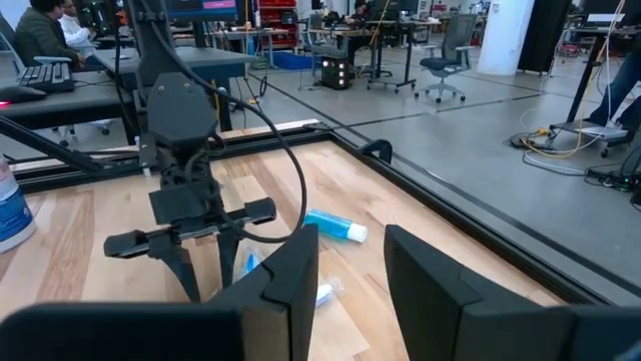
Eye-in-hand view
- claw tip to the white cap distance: 0.35 meters
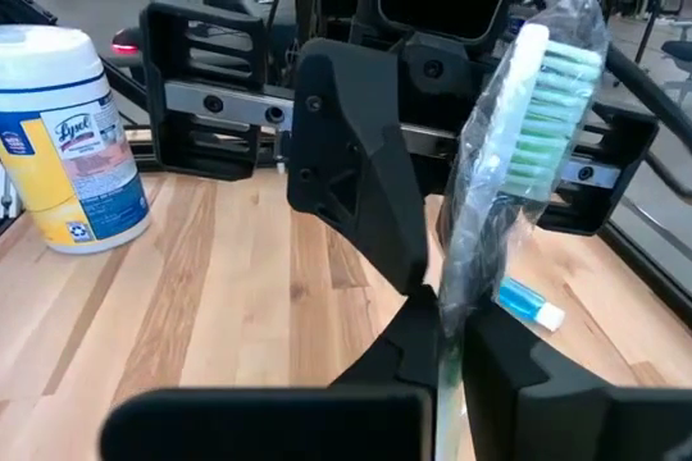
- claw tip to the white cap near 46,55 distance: 0.45 meters
